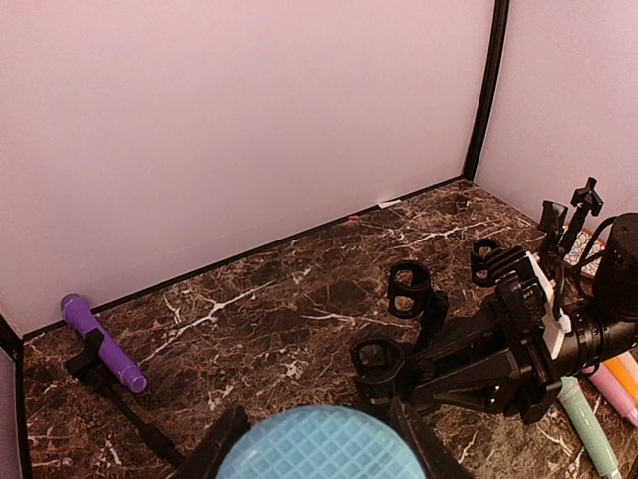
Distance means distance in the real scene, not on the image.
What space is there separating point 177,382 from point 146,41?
45.5 cm

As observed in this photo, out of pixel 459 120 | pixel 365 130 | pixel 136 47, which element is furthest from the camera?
pixel 459 120

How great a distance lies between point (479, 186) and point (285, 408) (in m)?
0.871

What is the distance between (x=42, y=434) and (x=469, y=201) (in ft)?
3.201

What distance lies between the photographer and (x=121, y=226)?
0.477 meters

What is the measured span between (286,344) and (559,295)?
37.4 cm

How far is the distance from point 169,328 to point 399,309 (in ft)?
1.115

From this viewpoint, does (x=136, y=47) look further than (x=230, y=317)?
No

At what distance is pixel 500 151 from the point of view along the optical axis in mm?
846

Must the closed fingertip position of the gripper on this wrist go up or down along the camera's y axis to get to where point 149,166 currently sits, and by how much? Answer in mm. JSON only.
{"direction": "up", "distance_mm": 164}

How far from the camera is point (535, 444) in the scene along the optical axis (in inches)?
12.84

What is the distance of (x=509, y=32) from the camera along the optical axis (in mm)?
673

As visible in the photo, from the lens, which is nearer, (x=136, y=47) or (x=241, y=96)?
(x=136, y=47)

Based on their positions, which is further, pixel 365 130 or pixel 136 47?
pixel 365 130

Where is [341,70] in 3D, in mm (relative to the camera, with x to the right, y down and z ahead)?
(54, -300, 552)

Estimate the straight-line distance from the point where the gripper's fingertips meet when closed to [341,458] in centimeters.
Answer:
3.5

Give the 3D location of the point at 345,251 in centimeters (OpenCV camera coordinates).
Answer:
(6.4, 2.0, 63.3)

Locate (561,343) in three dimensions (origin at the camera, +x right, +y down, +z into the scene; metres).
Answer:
(0.181, 0.074, 0.193)

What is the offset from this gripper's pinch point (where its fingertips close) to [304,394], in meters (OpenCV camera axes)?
(-0.010, 0.142, 0.315)

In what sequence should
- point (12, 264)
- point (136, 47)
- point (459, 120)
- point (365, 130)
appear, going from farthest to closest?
point (459, 120) > point (365, 130) > point (12, 264) > point (136, 47)

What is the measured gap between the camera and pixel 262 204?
61.4 centimetres

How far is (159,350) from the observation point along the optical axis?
0.447 metres

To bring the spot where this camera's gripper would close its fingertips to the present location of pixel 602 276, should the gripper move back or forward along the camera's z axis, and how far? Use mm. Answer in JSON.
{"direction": "forward", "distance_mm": 86}

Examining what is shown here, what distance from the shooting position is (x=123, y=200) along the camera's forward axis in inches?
18.06

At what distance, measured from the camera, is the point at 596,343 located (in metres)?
0.188

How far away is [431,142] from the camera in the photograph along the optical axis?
79.2 cm

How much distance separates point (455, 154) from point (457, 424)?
0.732 m
